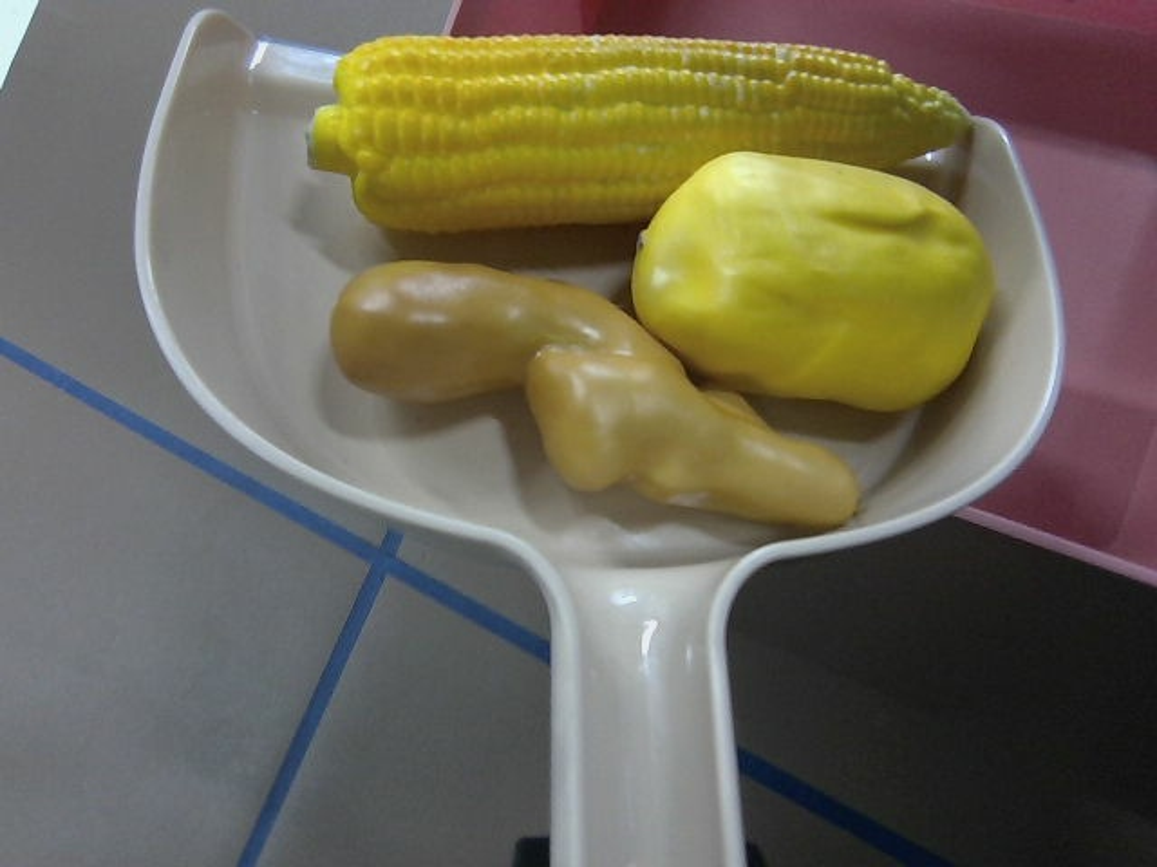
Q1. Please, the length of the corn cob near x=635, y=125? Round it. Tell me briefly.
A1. Roughly 0.18 meters at its longest.

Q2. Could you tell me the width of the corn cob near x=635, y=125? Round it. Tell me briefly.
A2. Probably around 0.05 meters.

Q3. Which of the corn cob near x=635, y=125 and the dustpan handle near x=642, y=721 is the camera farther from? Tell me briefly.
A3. Farther: the corn cob

